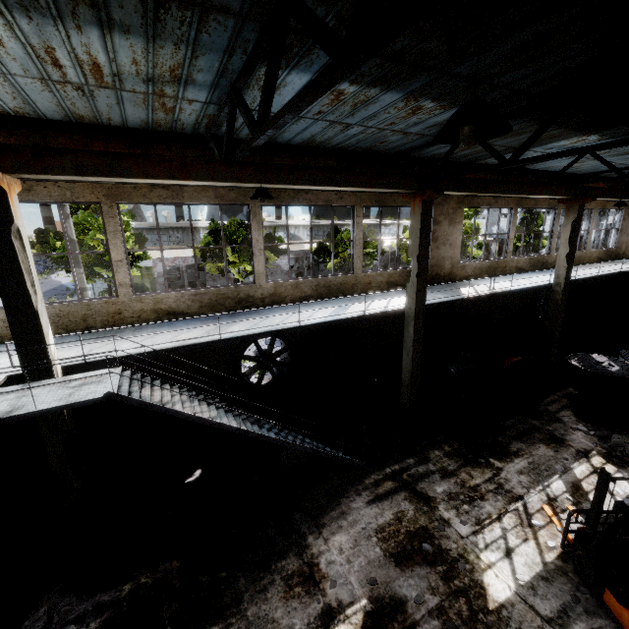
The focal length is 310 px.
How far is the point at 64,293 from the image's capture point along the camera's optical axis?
40062mm

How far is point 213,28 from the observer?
4.59 meters

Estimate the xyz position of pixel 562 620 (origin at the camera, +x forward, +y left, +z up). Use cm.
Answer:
(555, -438, -540)

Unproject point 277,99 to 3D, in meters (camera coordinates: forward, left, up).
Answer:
(7.02, 0.82, 4.79)

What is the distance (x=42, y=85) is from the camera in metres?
6.01

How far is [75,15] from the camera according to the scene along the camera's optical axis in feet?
13.8

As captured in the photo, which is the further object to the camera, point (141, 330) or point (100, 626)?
point (141, 330)

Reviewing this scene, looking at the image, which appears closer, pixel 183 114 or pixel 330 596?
pixel 330 596

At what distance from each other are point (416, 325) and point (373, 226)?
190 feet

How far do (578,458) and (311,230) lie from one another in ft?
36.2

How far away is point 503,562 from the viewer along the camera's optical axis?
6527mm

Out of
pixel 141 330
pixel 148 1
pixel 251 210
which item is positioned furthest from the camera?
pixel 251 210

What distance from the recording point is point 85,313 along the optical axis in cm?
884

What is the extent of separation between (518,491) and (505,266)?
12.4 m

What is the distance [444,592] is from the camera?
19.8 ft

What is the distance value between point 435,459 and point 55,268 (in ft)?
273

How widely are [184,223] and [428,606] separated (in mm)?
56076

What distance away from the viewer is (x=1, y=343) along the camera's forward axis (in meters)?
8.16

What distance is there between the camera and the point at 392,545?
693 cm

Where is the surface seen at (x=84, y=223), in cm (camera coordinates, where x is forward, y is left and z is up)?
(2170, 1590, 627)

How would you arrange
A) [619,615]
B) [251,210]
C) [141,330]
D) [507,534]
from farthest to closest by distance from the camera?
[251,210] → [141,330] → [507,534] → [619,615]

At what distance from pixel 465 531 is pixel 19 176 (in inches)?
456
